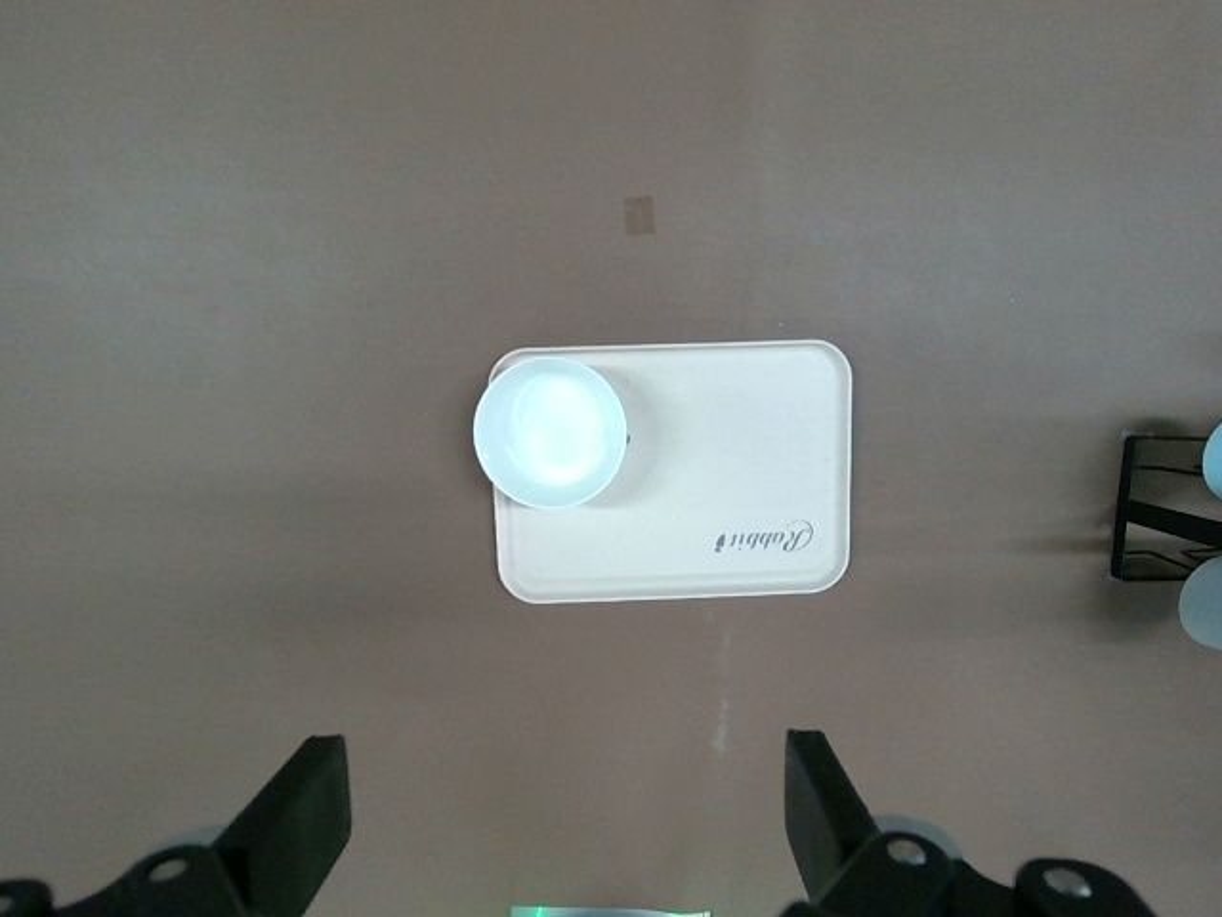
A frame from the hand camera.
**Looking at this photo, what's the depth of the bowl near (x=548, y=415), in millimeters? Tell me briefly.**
Along the camera's viewing axis, the bowl near (x=548, y=415) is 609 millimeters out.

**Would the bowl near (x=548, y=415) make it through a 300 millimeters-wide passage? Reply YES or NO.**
YES

